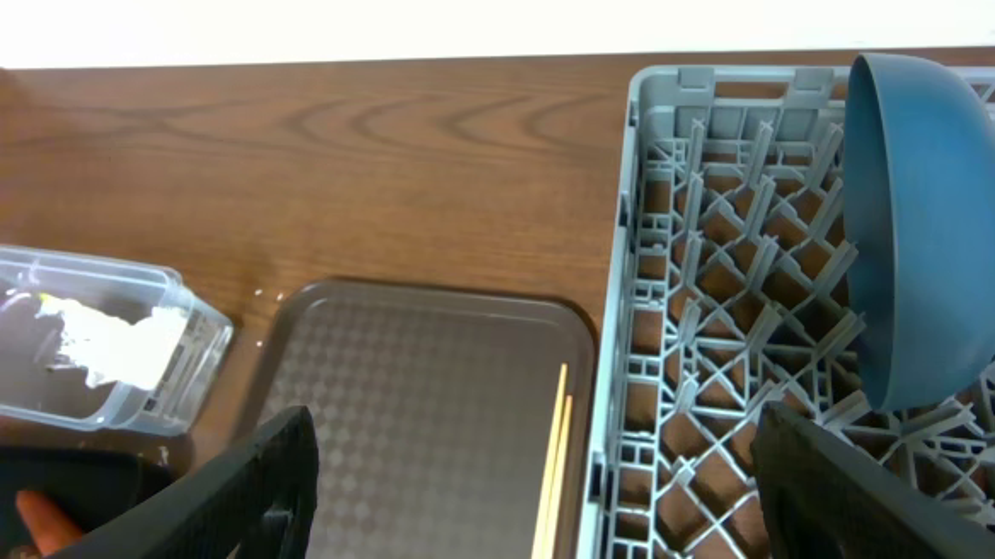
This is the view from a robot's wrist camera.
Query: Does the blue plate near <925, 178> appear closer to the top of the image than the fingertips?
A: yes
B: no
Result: A
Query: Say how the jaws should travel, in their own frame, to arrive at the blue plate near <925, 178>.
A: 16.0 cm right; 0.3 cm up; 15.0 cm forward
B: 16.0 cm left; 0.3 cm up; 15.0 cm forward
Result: A
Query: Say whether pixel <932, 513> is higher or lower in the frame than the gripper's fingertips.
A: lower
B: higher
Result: A
